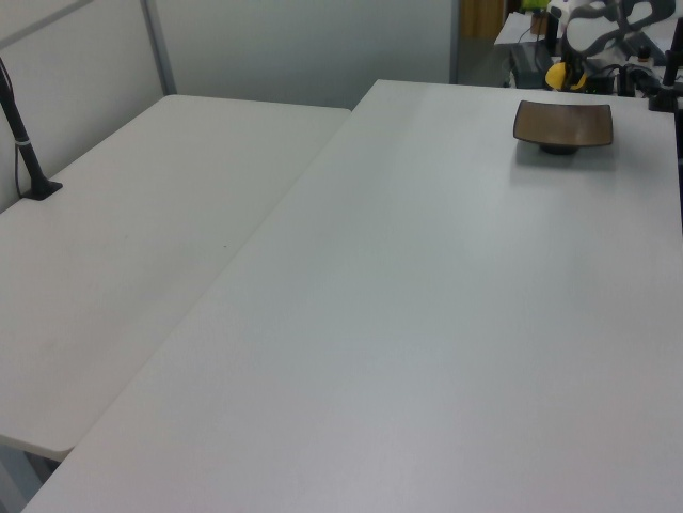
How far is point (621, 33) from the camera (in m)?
1.222
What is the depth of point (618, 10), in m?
1.201
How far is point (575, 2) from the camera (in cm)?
139.0
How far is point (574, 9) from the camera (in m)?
1.398
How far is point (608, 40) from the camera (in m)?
1.260
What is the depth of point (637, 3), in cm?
116.3
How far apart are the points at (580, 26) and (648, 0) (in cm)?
15.7
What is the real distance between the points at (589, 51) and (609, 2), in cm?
9.8
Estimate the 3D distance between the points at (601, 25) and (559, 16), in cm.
22.4
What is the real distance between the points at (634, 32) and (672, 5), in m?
0.190
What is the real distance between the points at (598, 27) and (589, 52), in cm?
6.3
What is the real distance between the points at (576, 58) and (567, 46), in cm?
3.7
